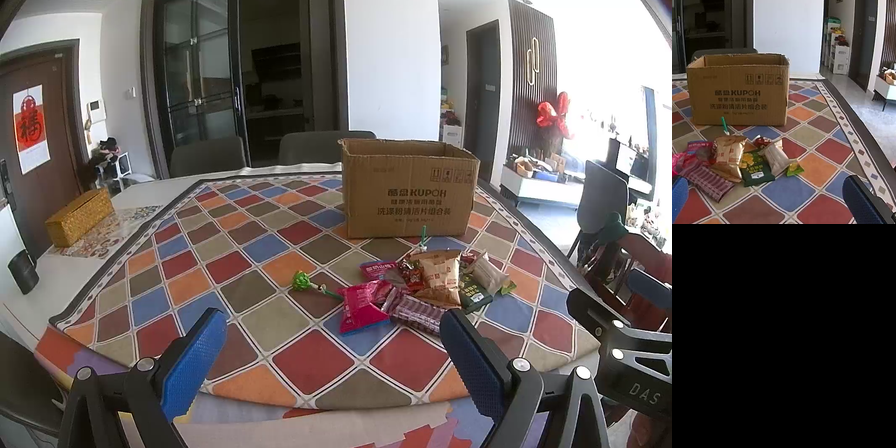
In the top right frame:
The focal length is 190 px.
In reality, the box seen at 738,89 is 229 mm wide.
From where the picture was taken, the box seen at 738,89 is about 404 mm away.
